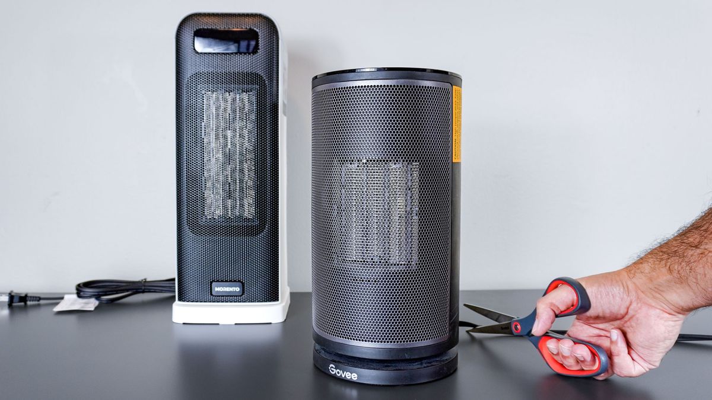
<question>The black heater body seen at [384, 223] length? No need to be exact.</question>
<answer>12 inches</answer>
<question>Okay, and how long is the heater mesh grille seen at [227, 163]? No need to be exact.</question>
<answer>13 inches</answer>
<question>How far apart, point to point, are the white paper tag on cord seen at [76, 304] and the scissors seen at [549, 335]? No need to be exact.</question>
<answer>23 inches</answer>
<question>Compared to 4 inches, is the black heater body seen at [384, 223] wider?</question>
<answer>Yes</answer>
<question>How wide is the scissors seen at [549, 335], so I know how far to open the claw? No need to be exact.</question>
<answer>3 inches</answer>
